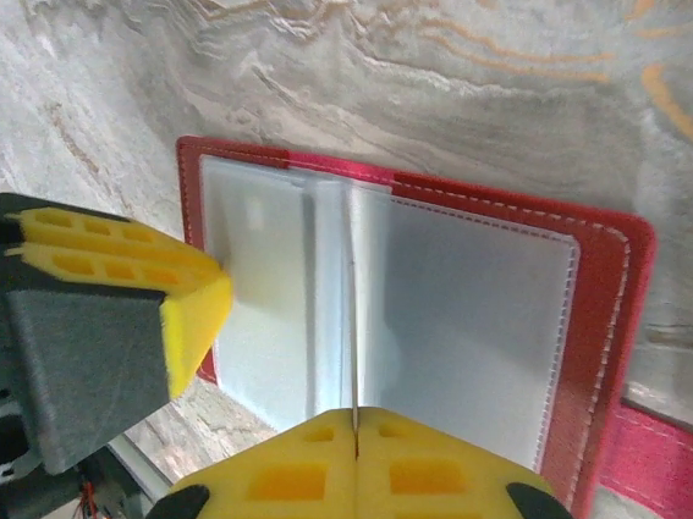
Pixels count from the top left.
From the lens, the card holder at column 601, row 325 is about 96 mm away.
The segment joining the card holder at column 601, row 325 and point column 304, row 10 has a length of 110 mm.
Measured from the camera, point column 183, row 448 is 270 mm away.
